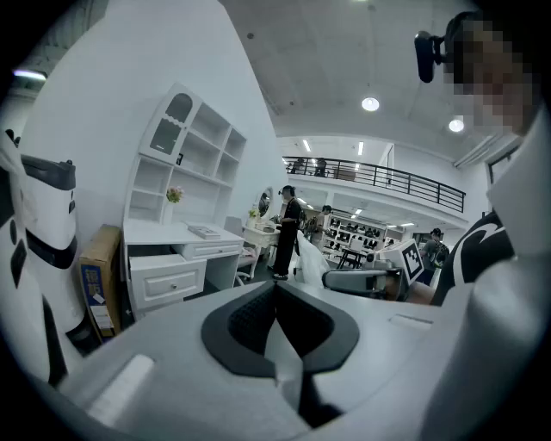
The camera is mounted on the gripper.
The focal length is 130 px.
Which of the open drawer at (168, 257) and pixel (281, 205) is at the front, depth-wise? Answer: the open drawer at (168, 257)
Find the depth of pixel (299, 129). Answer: about 475 centimeters
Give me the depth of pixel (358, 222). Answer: about 472 centimeters
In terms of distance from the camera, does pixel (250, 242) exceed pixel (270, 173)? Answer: no
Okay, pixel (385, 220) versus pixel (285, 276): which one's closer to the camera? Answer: pixel (285, 276)
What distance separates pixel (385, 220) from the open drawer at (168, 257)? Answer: about 646 centimeters
